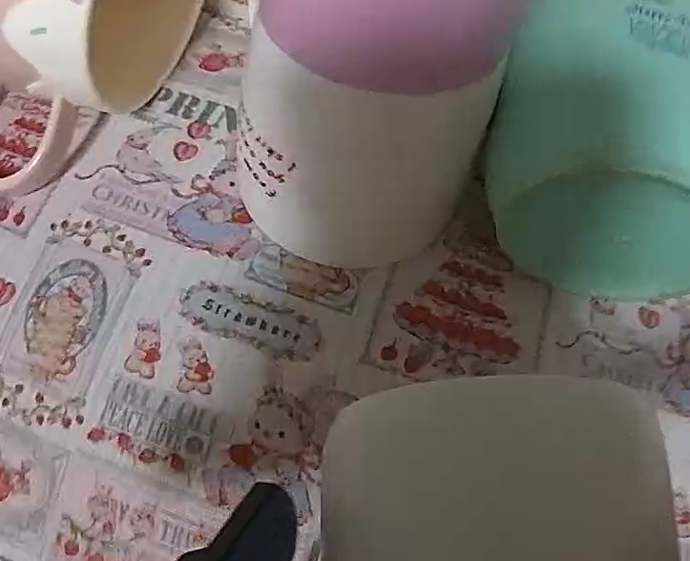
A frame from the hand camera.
### Check: the spot at (85, 293) nearer than 40 cm to camera? Reply YES or NO.
YES

### For this image, determine the depth of the spot at (182, 450).
approximately 15.6 cm

### I'd like to know which is nearer the camera: the spot at (186, 231) or the spot at (272, 470).
the spot at (272, 470)

### Judge whether the spot at (533, 414) lies more than 4.3 cm away from the camera. Reply YES or NO.
YES

### Quick one: depth of the spot at (195, 500)?
approximately 15.0 cm

### I want to know how far the spot at (623, 108) is from the camera.
approximately 12.6 cm

